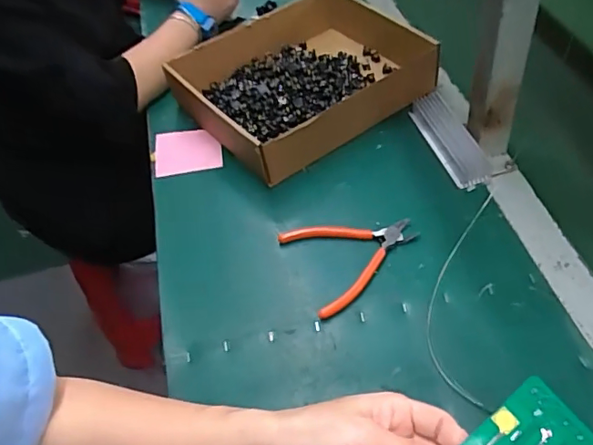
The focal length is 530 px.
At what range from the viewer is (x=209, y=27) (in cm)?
83.9

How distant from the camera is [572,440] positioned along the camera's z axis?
27.3cm

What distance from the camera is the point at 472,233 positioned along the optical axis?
0.579 metres

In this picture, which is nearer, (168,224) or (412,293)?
(412,293)

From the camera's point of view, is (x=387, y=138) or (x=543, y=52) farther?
(x=387, y=138)

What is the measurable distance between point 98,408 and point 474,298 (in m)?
0.361

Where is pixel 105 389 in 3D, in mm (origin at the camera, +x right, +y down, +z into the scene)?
(-123, 109, 354)

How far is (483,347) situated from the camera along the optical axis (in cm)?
48.6

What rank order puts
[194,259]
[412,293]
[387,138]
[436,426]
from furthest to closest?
1. [387,138]
2. [194,259]
3. [412,293]
4. [436,426]

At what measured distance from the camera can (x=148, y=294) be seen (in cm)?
172.4

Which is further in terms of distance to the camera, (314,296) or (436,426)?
(314,296)

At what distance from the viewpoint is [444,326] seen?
512 millimetres

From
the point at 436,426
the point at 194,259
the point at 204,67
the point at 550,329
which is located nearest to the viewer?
the point at 436,426

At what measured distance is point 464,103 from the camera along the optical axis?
72.2 cm

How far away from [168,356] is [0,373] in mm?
240

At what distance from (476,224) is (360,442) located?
37.9 centimetres

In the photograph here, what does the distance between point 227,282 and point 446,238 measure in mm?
248

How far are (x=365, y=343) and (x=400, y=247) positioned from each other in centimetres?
12.0

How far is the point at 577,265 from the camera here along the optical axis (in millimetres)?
531

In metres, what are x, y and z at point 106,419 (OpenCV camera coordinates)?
(-0.112, 0.117, 0.323)

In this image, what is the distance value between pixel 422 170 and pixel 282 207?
0.177 metres

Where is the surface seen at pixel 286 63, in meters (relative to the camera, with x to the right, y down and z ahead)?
(-0.011, -0.222, 0.768)

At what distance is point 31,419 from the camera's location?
1.007ft
